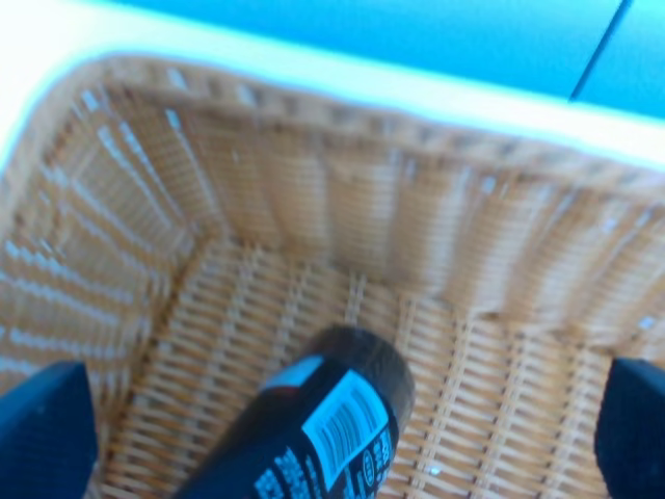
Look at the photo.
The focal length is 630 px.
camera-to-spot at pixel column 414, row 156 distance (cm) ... 19.1
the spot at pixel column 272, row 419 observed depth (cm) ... 17.6
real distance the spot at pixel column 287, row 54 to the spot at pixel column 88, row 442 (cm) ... 23.3
